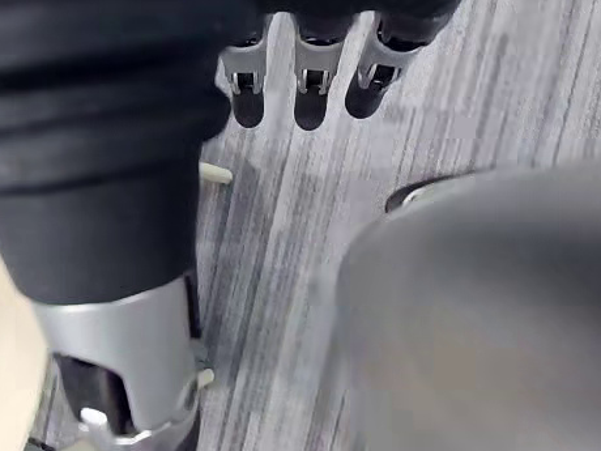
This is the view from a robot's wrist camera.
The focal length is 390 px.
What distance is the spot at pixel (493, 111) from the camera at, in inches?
22.7 inches

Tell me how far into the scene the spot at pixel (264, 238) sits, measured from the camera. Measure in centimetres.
64.7 centimetres

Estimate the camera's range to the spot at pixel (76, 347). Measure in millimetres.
53 millimetres

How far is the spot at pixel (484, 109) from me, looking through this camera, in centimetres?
58.0 centimetres

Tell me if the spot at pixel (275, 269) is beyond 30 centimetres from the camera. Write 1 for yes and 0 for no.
1

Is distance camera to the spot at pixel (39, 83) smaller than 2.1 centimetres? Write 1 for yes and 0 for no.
0

